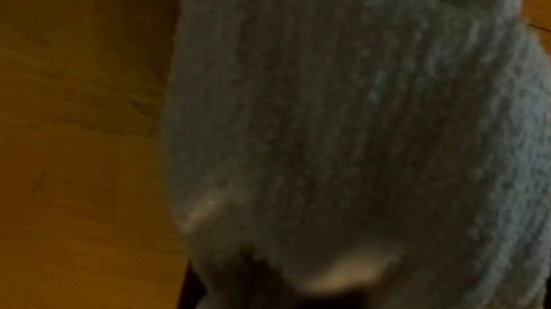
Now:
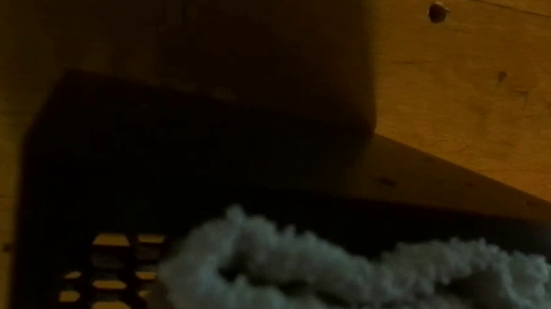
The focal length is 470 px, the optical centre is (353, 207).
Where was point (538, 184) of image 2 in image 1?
out of view
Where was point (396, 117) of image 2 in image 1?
hidden
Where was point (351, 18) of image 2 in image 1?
hidden
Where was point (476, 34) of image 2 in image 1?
out of view
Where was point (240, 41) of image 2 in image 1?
hidden
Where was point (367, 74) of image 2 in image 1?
hidden
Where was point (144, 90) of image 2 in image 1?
hidden
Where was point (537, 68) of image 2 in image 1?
out of view
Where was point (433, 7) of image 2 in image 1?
out of view
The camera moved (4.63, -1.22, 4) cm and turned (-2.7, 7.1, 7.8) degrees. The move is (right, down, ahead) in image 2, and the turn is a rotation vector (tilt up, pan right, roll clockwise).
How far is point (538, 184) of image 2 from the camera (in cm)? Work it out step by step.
Match in image 1: out of view, so can't triangulate
Depth ≈ 26.9 cm
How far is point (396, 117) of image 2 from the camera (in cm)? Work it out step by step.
Match in image 1: hidden, so can't triangulate
Depth ≈ 23.3 cm
